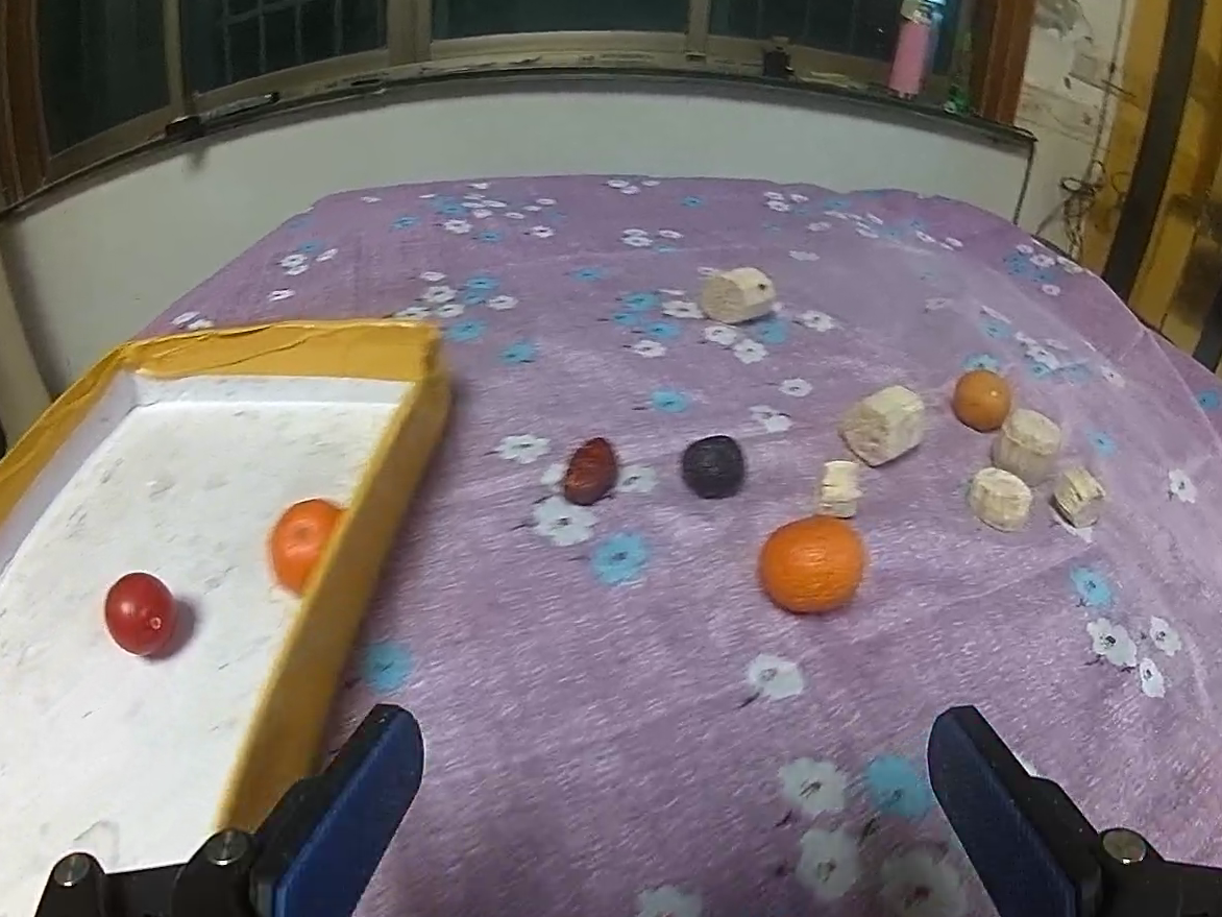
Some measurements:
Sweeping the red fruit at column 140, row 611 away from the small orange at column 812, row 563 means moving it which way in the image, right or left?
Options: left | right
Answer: left
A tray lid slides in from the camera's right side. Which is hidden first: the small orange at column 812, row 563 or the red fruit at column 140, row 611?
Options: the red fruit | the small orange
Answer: the small orange
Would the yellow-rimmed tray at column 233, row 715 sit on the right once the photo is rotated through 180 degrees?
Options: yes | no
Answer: yes
